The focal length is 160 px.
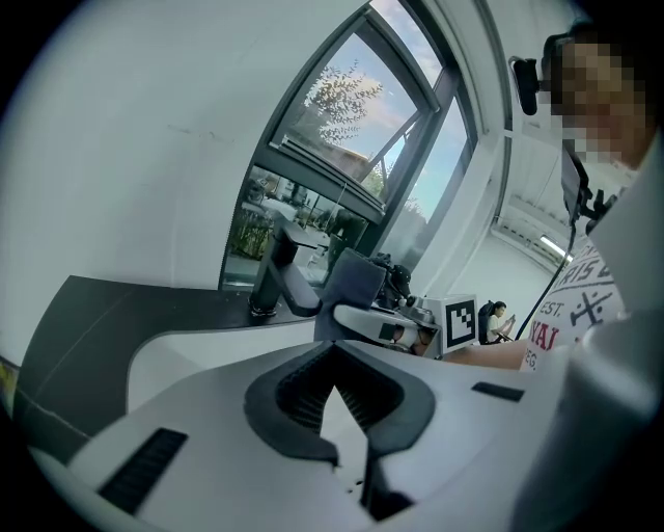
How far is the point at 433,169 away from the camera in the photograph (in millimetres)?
1087

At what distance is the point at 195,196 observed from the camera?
0.200 meters

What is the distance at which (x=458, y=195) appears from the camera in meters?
1.259

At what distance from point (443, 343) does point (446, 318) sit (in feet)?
0.096

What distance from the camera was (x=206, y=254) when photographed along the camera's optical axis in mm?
258

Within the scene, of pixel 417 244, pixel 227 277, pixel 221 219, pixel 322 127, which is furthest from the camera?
pixel 417 244

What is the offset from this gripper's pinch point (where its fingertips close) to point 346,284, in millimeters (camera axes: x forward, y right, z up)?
(83, 9, 29)

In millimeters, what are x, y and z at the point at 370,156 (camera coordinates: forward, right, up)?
(720, 202, 570)

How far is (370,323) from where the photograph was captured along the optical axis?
0.170 meters

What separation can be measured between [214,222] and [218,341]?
0.670 feet

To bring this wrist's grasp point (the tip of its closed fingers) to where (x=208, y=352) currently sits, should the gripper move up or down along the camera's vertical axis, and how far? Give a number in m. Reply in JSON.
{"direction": "down", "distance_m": 0.079}

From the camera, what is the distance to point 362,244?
101.4cm

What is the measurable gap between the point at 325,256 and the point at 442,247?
1.191m

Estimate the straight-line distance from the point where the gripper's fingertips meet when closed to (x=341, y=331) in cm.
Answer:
8.0

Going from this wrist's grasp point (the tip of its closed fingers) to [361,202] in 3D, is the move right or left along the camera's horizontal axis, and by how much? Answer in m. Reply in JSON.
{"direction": "right", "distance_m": 0.140}

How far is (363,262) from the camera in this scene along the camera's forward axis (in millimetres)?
191

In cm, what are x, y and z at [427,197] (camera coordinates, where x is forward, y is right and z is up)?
(128.5, 90.1, 63.0)

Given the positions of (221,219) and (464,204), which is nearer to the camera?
(221,219)

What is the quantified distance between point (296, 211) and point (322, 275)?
536 mm

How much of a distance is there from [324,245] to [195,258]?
730 millimetres

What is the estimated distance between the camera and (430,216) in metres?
1.506

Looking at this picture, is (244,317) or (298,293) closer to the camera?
(298,293)

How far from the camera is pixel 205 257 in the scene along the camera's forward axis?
0.851 feet

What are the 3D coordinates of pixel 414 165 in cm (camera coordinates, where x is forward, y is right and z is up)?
(78.8, 49.1, 59.3)

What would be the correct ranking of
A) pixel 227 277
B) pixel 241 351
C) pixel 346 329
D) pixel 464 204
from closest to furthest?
pixel 346 329, pixel 241 351, pixel 227 277, pixel 464 204

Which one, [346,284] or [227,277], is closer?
[346,284]

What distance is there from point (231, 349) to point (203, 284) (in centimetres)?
16.5
